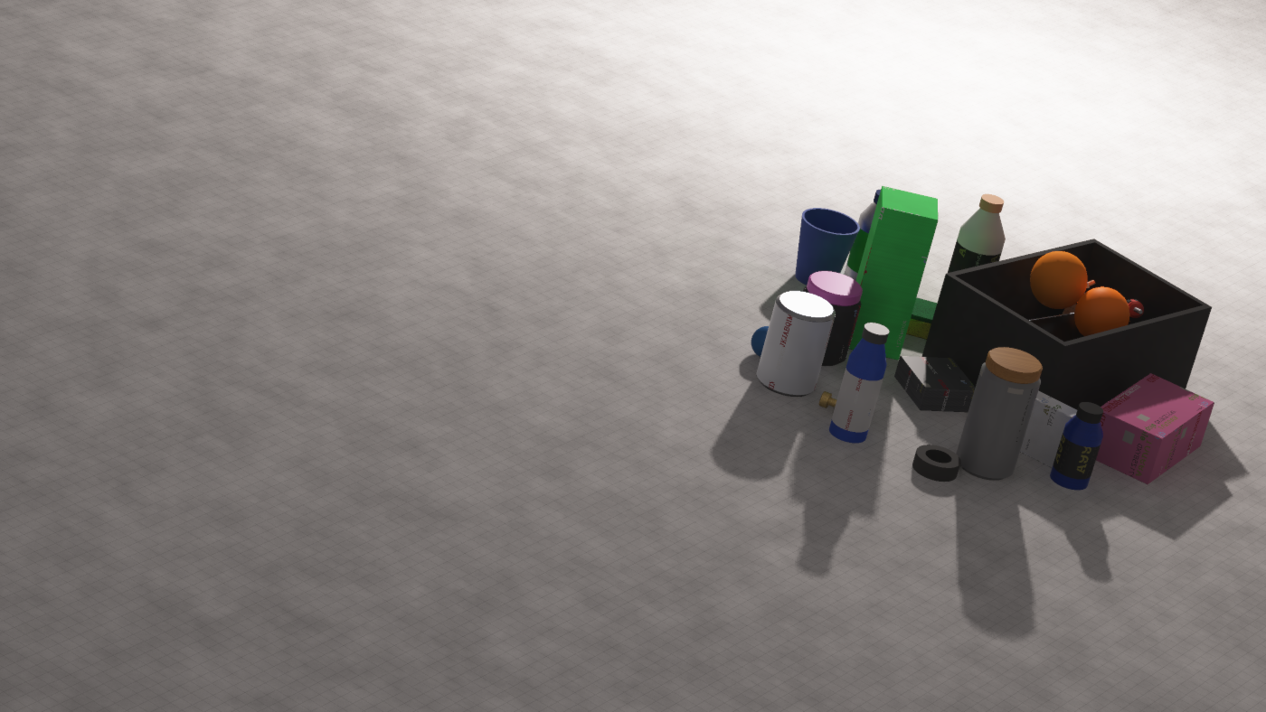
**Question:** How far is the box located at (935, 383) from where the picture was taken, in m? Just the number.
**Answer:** 4.53

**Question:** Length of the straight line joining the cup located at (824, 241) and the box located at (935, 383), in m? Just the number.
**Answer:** 0.30

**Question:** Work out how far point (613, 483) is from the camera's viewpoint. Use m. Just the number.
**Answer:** 4.18

